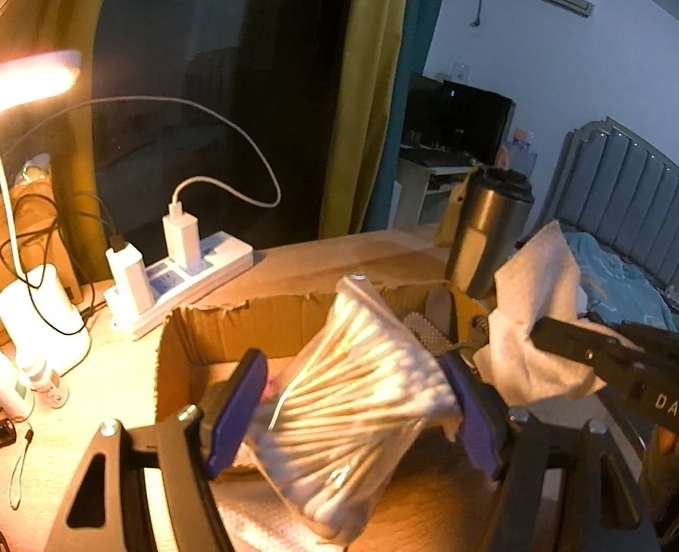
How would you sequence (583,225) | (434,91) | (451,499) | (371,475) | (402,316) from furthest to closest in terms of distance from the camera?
(583,225) → (434,91) → (402,316) → (451,499) → (371,475)

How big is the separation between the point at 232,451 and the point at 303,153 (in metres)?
0.92

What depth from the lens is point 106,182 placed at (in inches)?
15.68

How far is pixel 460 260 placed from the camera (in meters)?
0.35

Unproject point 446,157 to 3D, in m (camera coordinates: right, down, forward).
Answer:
(0.503, -0.567, 1.254)

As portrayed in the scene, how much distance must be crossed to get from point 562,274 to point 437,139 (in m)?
1.71

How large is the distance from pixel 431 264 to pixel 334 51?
0.70 meters

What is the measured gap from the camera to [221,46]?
1.635 feet

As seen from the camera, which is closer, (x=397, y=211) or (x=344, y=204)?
(x=344, y=204)

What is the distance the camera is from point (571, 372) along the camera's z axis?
0.11m

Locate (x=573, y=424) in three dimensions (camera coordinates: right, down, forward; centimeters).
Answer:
(24.8, 15.8, 20.8)

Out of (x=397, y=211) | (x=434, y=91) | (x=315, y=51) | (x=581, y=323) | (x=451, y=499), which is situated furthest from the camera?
(x=434, y=91)

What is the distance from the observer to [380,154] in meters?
0.88

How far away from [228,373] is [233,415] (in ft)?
0.56

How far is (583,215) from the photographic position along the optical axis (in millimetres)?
1427

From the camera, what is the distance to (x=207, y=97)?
1.777ft

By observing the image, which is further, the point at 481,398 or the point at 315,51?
the point at 315,51

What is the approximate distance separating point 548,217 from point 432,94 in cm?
112.1

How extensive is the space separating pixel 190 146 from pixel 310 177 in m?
0.46

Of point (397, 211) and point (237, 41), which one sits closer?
point (237, 41)

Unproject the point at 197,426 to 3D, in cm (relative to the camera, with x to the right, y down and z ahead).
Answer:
(-4.1, 4.2, 6.8)

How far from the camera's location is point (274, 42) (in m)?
0.59

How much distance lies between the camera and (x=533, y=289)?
0.13 metres
